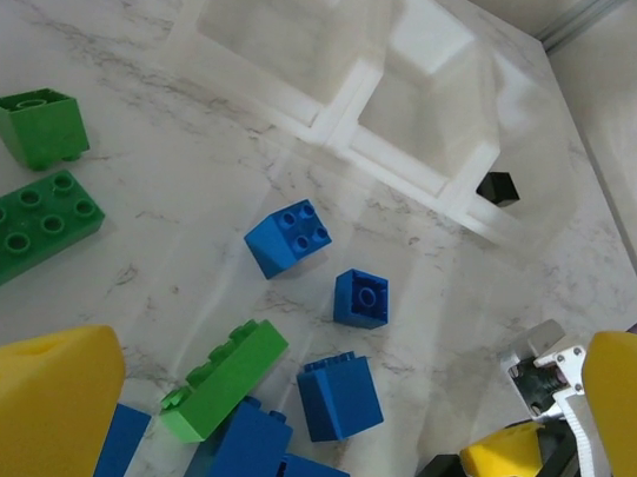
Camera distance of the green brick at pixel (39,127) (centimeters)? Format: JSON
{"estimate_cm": 22.5}

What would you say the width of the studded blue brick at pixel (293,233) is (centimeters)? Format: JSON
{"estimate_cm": 3.1}

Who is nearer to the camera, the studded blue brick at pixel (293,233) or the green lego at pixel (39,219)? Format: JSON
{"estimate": "green lego"}

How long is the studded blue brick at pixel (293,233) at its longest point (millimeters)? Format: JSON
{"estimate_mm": 47}

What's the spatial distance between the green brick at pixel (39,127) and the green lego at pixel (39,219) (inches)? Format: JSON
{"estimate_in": 1.9}

